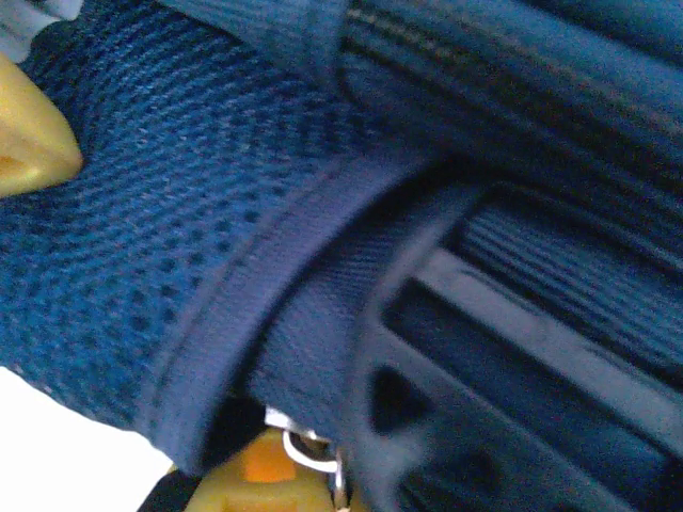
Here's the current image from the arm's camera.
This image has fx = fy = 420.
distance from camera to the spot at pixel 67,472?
The spot at pixel 67,472 sits about 12.0 centimeters away.

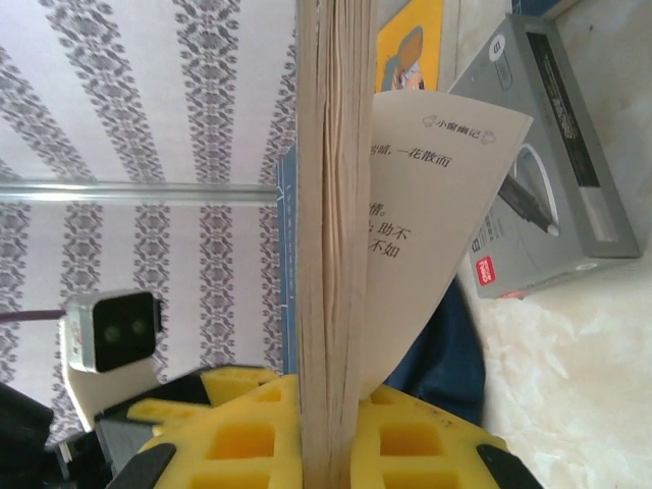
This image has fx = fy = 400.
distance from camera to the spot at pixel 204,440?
The spot at pixel 204,440 sits about 6.4 centimeters away.

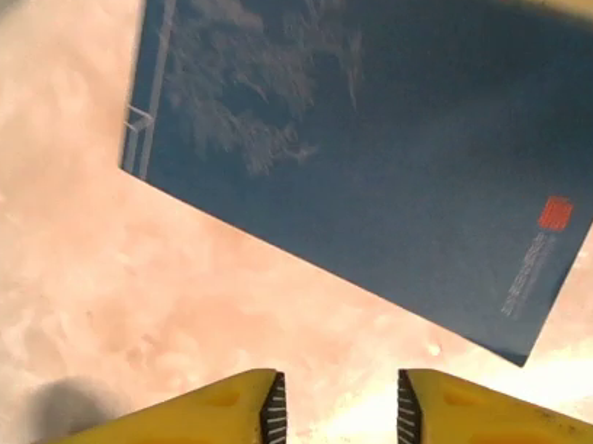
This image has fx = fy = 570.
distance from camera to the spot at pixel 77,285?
The spot at pixel 77,285 sits about 21.7 centimeters away.

